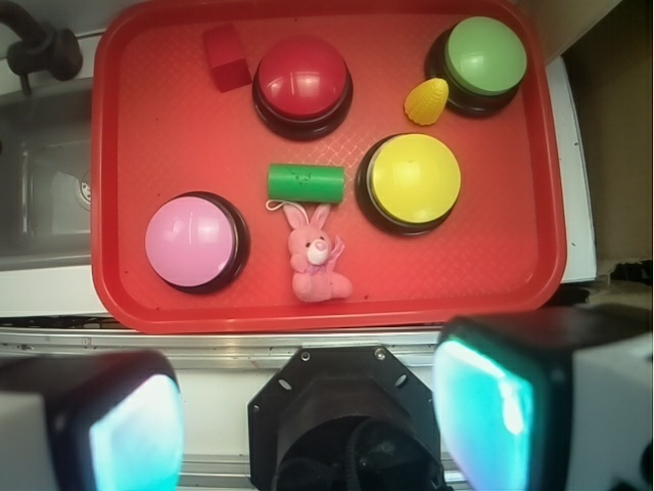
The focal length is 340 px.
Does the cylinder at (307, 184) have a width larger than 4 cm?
no

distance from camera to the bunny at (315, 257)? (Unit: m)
0.266

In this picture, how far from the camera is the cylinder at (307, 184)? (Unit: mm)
271

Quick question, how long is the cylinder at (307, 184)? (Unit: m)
0.062

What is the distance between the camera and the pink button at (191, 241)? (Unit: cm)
26.1

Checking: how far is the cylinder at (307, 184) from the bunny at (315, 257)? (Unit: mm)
59

